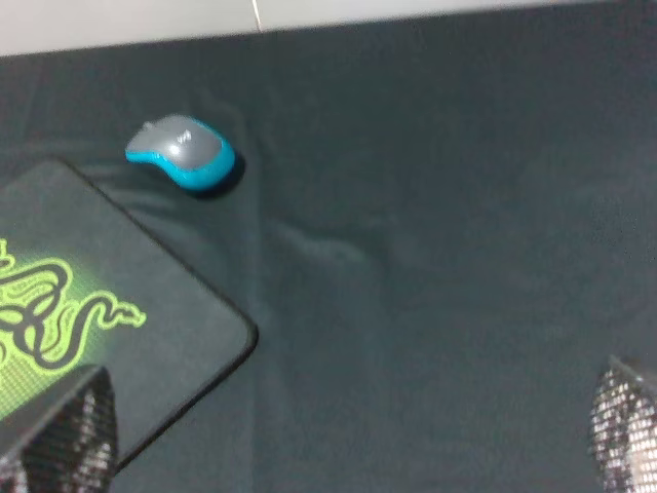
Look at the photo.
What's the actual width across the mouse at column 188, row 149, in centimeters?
5.2 centimeters
